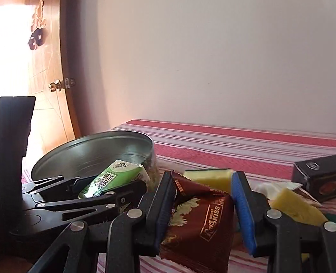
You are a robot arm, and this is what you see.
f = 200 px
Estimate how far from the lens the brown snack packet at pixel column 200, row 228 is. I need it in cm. 8.6 centimeters.
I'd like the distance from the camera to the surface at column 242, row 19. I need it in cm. 46.7 centimeters.
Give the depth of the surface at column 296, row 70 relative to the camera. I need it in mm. 432 millimeters.
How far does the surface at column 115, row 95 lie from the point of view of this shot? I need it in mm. 899 millimeters.
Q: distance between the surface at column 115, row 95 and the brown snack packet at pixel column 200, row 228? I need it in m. 0.886 meters.
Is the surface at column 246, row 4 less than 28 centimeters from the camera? No.
